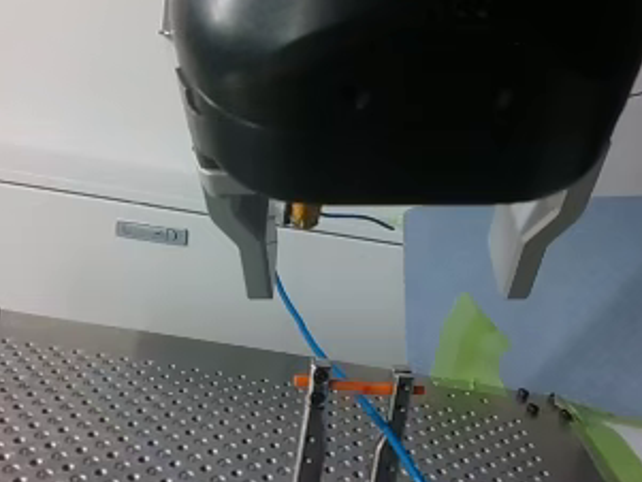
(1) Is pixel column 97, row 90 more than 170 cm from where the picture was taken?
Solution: no
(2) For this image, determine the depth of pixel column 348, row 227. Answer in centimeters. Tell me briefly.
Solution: Pixel column 348, row 227 is at a depth of 104.8 cm.
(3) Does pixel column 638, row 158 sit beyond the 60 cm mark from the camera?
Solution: yes
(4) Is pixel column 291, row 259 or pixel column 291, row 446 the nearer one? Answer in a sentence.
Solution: Between pixel column 291, row 259 and pixel column 291, row 446, the lens is nearest to pixel column 291, row 446.
